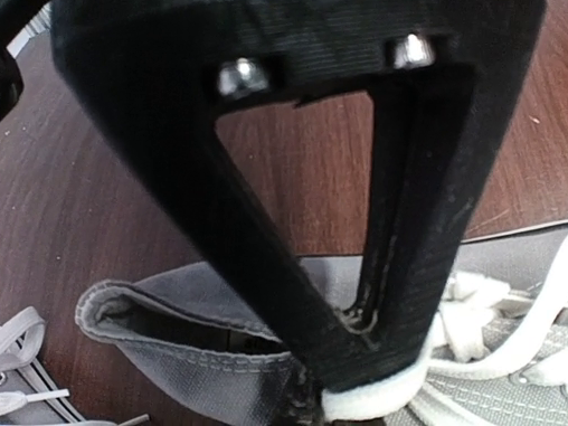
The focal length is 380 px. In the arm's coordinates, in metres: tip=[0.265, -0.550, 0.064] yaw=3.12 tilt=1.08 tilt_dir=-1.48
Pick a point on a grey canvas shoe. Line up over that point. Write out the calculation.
Grey canvas shoe: pixel (507, 341)
Spot straight below the gripper: (327, 363)
Gap right in the picture ≈ 0.046 m
Gap up in the picture ≈ -0.001 m
Picture right, in the arm's axes = (cos(yaw), sin(yaw)) = (cos(3.12), sin(3.12)) = (-1.000, 0.022)
Picture up, in the arm's axes = (-sin(yaw), cos(yaw)) = (-0.022, -1.000)
Move = gap right × picture right + gap up × picture up = 0.046 × (-1.000, 0.022) + (-0.001) × (-0.022, -1.000) = (-0.046, 0.002) m
Goal = tip + move = (0.265, -0.550) + (-0.046, 0.002) = (0.219, -0.548) m
Distance to move = √((-0.046)² + 0.002²) = 0.046 m
Lined up already (within 0.02 m)? 0.046 ≥ 0.02, so no
